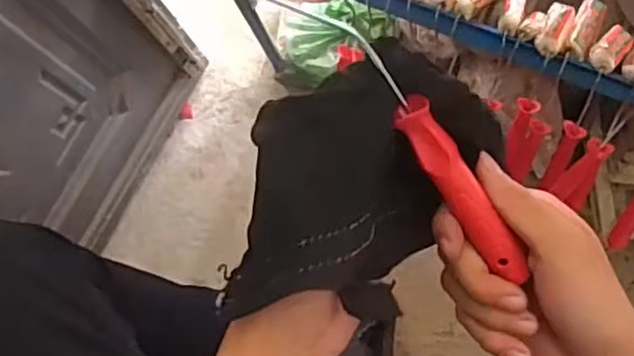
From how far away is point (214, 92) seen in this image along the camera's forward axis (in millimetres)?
1199

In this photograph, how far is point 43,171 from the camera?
0.965m

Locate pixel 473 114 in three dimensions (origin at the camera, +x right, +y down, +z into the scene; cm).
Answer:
(7.7, -3.1, 31.1)

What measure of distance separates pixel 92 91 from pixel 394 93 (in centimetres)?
76.3

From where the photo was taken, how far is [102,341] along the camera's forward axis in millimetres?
556

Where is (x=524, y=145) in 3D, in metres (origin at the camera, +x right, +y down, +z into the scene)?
(0.240, -0.038, 0.732)

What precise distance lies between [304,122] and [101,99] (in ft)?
2.469

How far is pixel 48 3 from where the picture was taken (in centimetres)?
81.8

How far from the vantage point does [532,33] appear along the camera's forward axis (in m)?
0.615

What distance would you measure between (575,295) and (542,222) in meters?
0.040

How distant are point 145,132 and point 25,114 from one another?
0.262 m

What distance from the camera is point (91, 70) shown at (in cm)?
95.3

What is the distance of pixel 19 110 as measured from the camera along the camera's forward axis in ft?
2.860

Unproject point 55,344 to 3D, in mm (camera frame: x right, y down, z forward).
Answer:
(-189, 121, 546)

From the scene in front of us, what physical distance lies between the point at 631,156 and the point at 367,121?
708 mm

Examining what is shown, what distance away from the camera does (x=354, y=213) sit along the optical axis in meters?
0.295

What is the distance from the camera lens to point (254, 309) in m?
0.312
